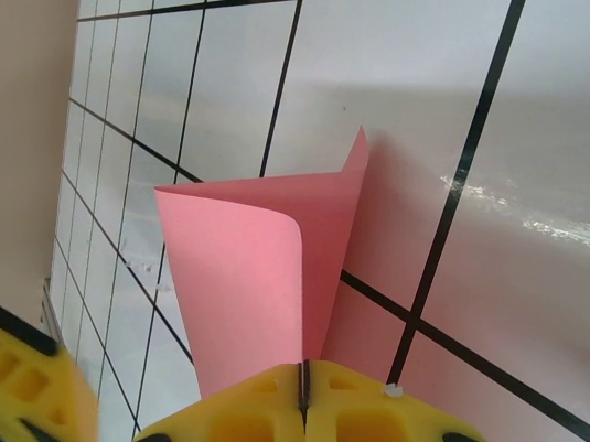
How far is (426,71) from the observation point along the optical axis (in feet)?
0.438

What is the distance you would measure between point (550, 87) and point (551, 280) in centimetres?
4.6

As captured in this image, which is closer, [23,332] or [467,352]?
[467,352]

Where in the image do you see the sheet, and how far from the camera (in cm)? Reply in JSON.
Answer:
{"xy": [240, 267], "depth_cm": 12.8}

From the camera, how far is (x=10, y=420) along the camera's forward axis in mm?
140

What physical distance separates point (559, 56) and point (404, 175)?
0.170ft

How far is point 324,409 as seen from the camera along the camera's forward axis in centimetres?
6.9

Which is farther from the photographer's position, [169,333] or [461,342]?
[169,333]

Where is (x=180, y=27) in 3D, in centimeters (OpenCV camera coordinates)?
(-7.6, -12.9, 29.0)

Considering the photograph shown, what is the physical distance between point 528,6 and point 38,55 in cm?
65.2

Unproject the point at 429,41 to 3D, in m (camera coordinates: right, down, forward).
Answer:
(0.041, -0.055, 0.133)

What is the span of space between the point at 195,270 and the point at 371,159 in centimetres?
7.0

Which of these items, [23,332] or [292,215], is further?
[23,332]

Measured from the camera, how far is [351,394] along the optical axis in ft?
0.243

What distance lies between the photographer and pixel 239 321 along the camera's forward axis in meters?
0.135

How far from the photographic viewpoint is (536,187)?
10.7 cm

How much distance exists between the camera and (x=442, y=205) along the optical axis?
12.7 cm

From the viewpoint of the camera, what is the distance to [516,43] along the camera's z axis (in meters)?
0.112
